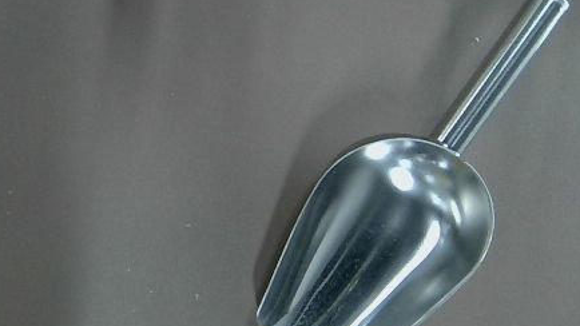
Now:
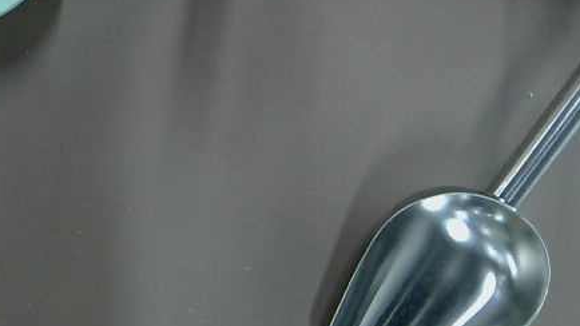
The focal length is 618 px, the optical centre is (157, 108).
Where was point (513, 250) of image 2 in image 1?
[457, 197]
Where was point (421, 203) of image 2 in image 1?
[363, 151]
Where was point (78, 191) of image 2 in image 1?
[8, 149]
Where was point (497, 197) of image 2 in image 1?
[441, 142]
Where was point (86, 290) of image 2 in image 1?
[19, 253]
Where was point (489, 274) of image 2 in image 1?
[434, 222]
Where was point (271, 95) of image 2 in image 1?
[211, 44]
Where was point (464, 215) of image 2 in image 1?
[408, 163]
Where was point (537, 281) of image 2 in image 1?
[482, 227]
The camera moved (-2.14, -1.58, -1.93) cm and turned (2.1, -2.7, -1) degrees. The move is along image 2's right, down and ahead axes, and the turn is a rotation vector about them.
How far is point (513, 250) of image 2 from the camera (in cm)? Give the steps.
Match in image 1: (457, 197)
Lens distortion: small
With the camera's turn undone = (457, 197) rotated by (-2.1, 2.7, 1) degrees = (494, 228)
Shift in y = 228 − 250 = -22 px
Pixels from centre = 228 − 108 = 120 px
Depth = (focal length × move down − pixels from centre × move ahead) ÷ shift = (618 × (-1.58) − 120 × (-1.93)) ÷ (-22) = (-976.44 − (-231.6)) ÷ (-22) = -744.84 ÷ (-22) = 33.9 cm
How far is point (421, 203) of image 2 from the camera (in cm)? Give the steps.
Match in image 1: (363, 151)
Lens distortion: small
With the camera's turn undone = (363, 151) rotated by (-2.1, 2.7, 1) degrees = (396, 179)
Shift in x = 396 − 421 = -25 px
Pixels from centre = 396 − 157 = 239 px
Depth = (focal length × move right − pixels from centre × move ahead) ÷ shift = (618 × (-2.14) − 239 × (-1.93)) ÷ (-25) = (-1322.52 − (-461.27)) ÷ (-25) = -861.25 ÷ (-25) = 34.5 cm
